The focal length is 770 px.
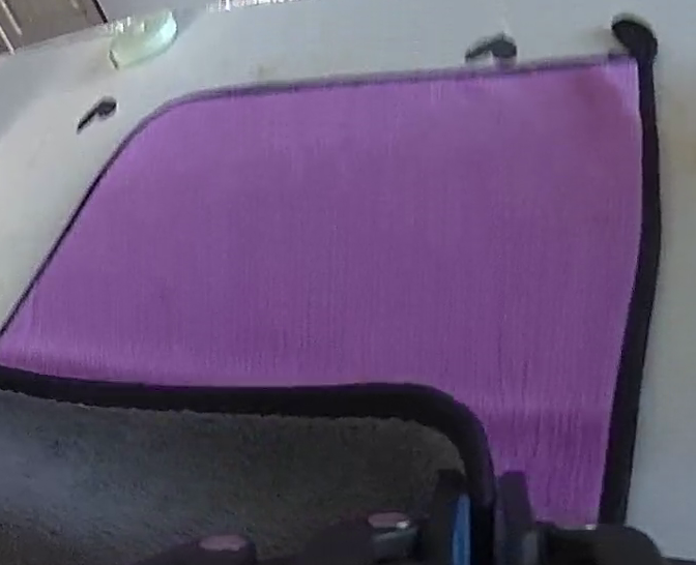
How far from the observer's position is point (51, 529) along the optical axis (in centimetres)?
18.9

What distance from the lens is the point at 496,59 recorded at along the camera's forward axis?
37.1 centimetres

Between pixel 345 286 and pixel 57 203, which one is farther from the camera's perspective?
pixel 57 203

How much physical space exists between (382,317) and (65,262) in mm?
184

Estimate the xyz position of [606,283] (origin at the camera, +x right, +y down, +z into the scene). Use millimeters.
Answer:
(90, 0, 258)

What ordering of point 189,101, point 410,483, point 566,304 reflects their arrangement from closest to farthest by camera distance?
1. point 410,483
2. point 566,304
3. point 189,101

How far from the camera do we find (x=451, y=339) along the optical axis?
26.5 cm

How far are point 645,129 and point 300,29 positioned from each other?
0.780 ft

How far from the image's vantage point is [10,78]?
0.58 metres

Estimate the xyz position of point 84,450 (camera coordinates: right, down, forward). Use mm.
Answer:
(-72, 44, 196)

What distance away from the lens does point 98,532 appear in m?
0.18

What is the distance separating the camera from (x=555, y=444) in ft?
0.74

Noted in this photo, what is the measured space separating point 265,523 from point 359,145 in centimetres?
22.1

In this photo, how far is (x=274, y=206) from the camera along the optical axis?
345mm

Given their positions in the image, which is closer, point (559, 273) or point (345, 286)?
point (559, 273)

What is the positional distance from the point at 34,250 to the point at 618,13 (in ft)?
1.10

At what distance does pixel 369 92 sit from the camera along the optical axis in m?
0.38

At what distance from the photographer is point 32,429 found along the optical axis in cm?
20.5

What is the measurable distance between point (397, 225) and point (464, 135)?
0.186 ft

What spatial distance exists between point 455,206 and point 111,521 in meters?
0.18

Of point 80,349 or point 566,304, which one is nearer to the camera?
point 566,304

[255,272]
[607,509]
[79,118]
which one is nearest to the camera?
[607,509]

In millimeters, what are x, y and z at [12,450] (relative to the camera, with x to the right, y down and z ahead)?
(-99, 47, 205)
